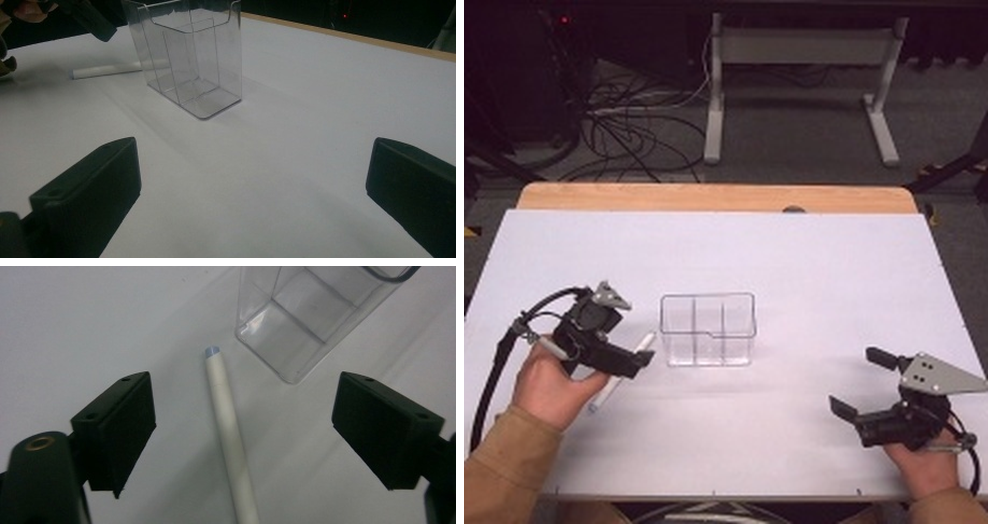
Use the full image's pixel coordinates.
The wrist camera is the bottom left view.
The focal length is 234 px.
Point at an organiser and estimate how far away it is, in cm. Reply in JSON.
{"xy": [316, 315], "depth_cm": 18.1}
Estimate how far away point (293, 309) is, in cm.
18.2
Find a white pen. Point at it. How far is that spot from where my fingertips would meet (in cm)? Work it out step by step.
Where the fingertips would meet: at (249, 408), depth ~ 11.2 cm
White pen: at (229, 431), depth ~ 14.5 cm
Forward = object depth - fingertip depth = 14.5 - 11.2 = 3.3 cm
Right of the fingertips ~ -0.9 cm
Down from the fingertips ~ 1.7 cm
Distance = sqrt(forward**2 + right**2 + down**2) = sqrt(3.3**2 + (-0.9)**2 + 1.7**2) = 3.8 cm
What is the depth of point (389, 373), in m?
0.169
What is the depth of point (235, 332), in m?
0.175
